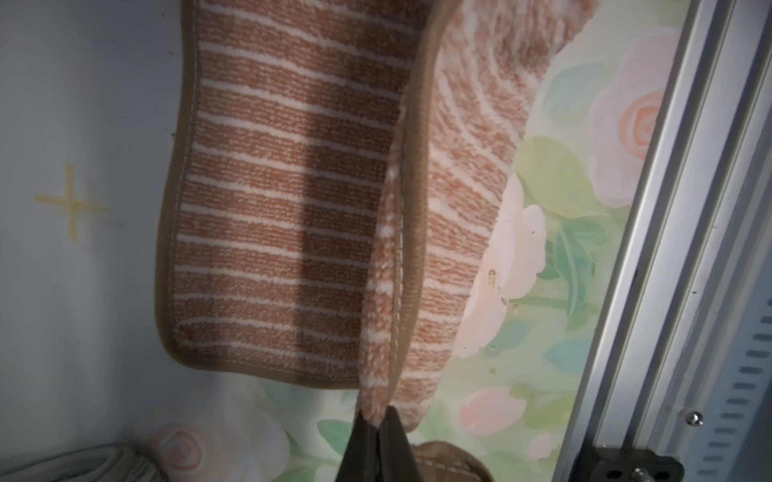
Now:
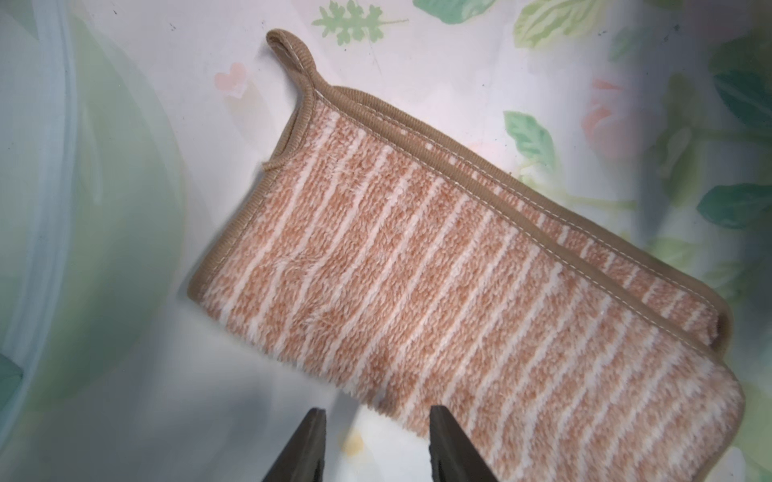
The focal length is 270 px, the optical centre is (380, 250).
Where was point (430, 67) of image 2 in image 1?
out of view
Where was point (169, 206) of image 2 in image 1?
out of view
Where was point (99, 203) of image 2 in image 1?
out of view
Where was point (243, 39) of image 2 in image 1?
out of view
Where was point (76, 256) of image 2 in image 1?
out of view
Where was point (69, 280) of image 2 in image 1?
out of view
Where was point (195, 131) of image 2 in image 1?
out of view
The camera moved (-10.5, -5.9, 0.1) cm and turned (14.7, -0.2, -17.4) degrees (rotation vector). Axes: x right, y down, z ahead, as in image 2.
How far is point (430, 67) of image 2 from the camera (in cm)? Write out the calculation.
In image 1: out of view, so can't triangulate
Estimated depth ≈ 13.5 cm
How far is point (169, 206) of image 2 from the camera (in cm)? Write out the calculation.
In image 1: out of view, so can't triangulate
Estimated depth ≈ 12.9 cm
